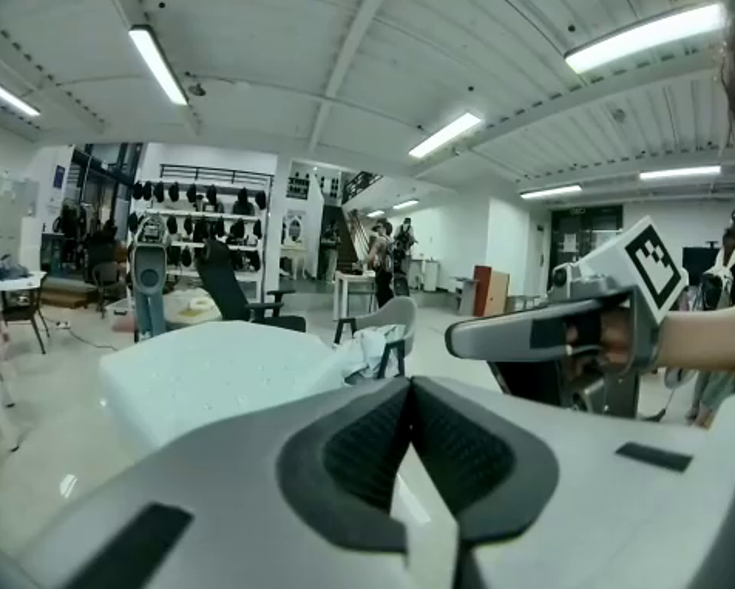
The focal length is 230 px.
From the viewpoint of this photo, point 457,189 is 4496 mm away.
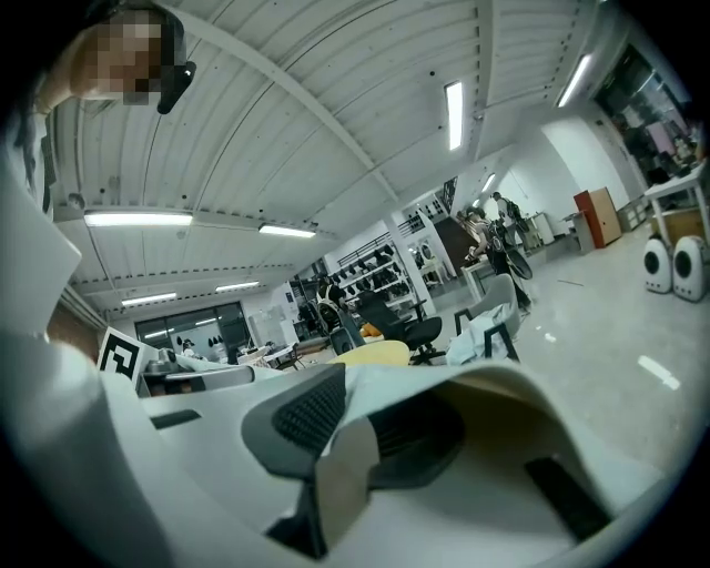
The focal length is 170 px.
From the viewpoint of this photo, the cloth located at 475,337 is 791 mm away.
